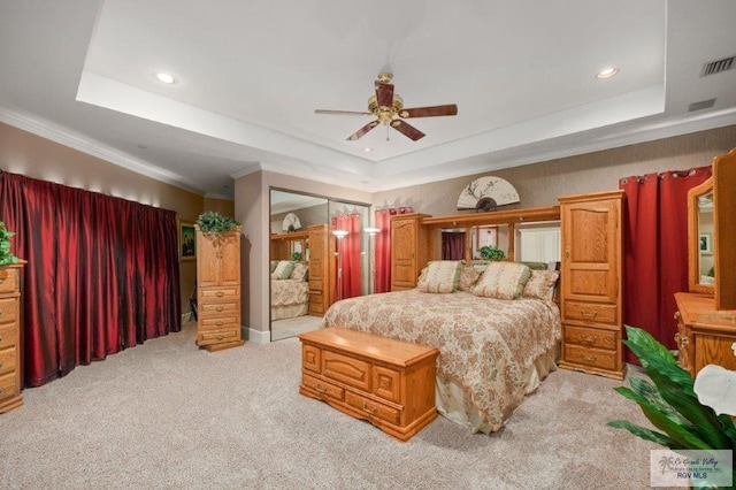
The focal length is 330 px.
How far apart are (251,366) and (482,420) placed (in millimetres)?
2545

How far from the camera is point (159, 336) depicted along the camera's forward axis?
199 inches

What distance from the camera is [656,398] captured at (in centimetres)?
91

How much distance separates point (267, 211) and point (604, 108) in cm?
420

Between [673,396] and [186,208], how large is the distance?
6.70m

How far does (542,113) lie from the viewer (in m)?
3.82

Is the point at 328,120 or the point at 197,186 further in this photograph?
the point at 197,186

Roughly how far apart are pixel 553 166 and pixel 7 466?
18.3ft

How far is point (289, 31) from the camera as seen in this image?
2.41 meters

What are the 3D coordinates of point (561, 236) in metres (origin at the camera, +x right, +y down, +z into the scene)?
(2.15, -0.10, 3.68)

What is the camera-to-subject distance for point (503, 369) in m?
2.39

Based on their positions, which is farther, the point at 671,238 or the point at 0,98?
the point at 671,238

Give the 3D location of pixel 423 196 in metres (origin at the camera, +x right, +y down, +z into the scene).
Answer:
(0.95, -0.83, 5.66)

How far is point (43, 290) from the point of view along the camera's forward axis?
323 cm

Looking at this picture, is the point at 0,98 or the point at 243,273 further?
the point at 243,273

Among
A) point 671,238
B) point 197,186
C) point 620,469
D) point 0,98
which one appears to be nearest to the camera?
point 620,469

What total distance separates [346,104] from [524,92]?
1.81m

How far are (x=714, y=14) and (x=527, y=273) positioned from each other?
2489mm

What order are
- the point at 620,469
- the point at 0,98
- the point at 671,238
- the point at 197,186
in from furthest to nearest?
the point at 197,186
the point at 671,238
the point at 0,98
the point at 620,469

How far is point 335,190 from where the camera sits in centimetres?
567

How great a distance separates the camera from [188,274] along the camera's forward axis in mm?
6094

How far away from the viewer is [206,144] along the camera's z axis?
3.93 m

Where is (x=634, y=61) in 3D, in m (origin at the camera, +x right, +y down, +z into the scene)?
(2.22, -1.53, 2.78)
